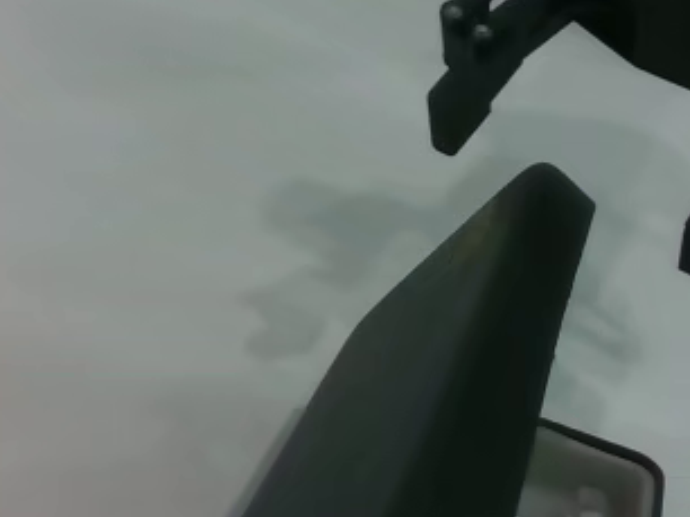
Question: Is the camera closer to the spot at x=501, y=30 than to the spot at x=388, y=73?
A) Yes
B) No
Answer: A)

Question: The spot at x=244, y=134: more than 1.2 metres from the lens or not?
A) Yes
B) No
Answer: B)

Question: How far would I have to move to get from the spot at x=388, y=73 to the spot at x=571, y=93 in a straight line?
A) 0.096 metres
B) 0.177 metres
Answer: A)

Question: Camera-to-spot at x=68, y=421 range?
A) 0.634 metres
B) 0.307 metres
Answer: B)

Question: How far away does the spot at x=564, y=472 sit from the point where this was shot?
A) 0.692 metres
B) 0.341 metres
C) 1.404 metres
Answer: B)

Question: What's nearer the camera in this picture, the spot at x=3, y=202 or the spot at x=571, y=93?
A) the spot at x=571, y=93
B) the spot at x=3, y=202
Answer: B)

